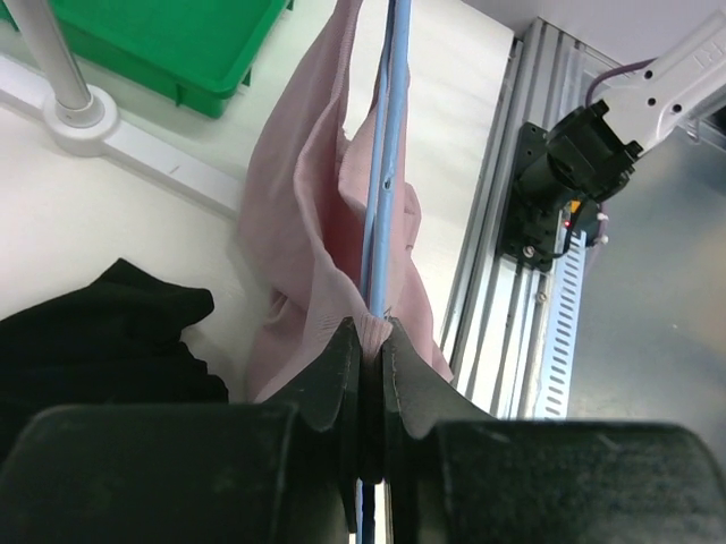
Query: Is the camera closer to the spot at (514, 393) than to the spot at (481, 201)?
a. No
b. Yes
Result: b
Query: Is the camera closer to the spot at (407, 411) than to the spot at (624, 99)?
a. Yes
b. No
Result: a
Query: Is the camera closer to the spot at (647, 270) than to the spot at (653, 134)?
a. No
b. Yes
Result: a
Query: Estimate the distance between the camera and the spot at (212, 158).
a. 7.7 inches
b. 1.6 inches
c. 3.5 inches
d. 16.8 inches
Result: d
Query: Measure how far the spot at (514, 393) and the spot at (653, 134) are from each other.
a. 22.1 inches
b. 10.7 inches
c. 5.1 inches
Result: b
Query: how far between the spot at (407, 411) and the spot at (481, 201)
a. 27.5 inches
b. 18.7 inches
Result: b
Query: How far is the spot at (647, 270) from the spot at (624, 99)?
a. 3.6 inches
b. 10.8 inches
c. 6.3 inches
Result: b
